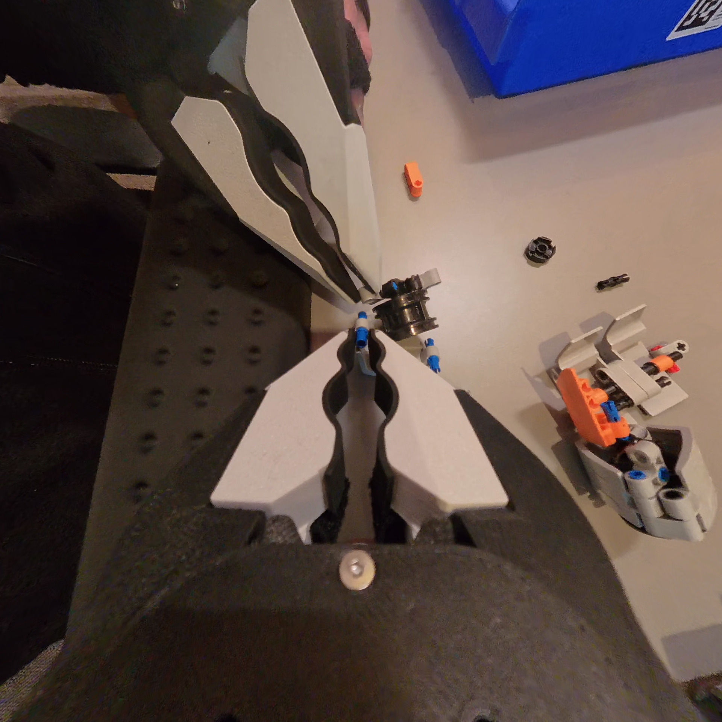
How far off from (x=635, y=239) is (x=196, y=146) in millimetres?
247

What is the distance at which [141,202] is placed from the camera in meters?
0.22

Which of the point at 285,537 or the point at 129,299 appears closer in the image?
the point at 285,537

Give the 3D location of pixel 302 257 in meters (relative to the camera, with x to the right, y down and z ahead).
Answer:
(-0.026, -0.046, 0.135)

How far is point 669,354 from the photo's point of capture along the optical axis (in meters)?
0.16

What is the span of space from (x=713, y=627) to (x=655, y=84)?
1.111 feet

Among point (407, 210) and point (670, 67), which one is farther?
point (670, 67)

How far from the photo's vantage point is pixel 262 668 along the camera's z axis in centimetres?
4.0

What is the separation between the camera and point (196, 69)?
0.371 ft

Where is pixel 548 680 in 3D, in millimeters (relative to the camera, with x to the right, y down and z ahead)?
(24, 41, 39)

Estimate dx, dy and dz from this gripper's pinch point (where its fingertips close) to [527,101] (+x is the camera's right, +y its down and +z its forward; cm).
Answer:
(12.2, -17.6, 7.0)

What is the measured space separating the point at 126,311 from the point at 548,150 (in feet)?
0.96

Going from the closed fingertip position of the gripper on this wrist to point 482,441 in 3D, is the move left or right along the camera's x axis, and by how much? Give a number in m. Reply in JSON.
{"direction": "right", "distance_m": 0.031}

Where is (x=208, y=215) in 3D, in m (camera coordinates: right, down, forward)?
(-0.091, -0.086, 0.179)

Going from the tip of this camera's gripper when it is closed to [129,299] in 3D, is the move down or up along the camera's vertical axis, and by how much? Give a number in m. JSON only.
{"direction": "up", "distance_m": 0.021}

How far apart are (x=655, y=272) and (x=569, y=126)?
0.397 ft

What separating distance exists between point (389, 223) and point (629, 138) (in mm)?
180

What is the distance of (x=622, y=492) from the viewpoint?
0.12 m

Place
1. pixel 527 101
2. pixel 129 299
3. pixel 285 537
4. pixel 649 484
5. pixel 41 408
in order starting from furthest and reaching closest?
pixel 527 101
pixel 129 299
pixel 41 408
pixel 649 484
pixel 285 537

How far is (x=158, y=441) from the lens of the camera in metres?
0.15

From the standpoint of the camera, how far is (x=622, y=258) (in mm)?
186

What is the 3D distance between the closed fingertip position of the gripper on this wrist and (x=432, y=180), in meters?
0.13

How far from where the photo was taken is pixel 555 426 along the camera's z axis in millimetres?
161

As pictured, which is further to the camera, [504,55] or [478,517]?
[504,55]

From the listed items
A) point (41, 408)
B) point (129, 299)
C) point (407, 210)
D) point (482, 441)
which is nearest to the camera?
point (482, 441)

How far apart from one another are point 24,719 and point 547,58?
1.117 feet

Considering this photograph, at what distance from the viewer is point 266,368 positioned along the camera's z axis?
155 millimetres
